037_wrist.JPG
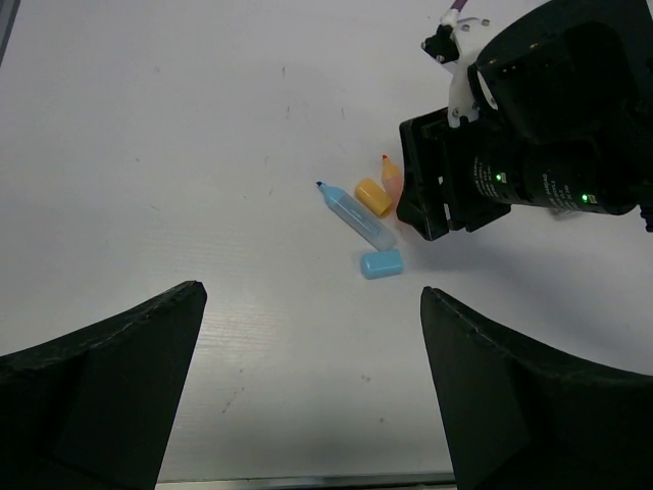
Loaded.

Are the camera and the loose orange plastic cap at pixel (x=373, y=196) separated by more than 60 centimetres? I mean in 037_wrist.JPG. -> no
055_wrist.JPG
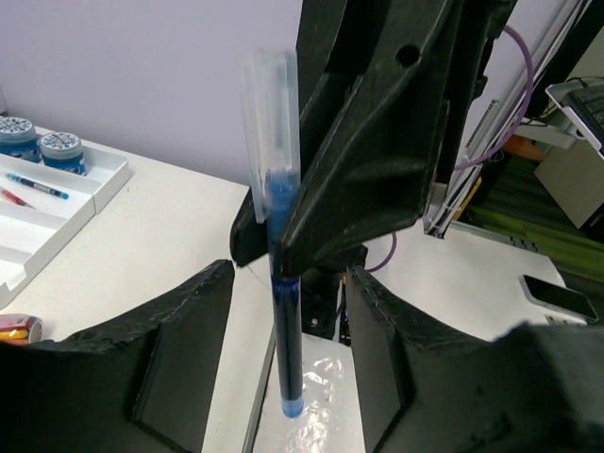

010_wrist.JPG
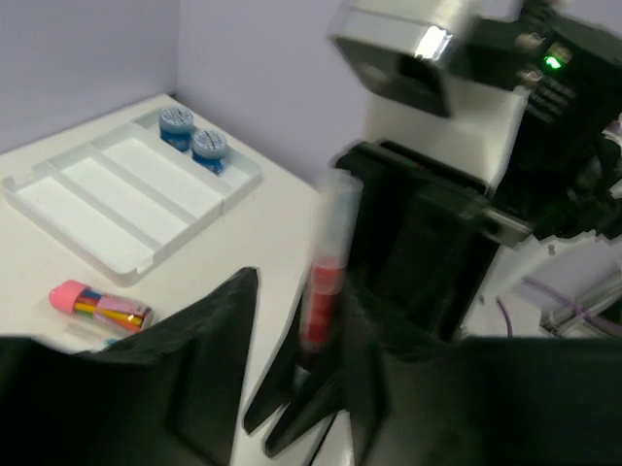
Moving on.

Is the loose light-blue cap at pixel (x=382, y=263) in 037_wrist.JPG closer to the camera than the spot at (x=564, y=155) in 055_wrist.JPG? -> yes
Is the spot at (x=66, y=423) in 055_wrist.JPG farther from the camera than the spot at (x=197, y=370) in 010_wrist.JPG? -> no
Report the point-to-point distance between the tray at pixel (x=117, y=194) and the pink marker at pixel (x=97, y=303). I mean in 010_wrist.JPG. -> 24.2 centimetres
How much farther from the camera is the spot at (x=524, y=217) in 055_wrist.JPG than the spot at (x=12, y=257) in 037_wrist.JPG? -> 241.0 centimetres
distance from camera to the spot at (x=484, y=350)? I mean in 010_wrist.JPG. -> 3.3 centimetres
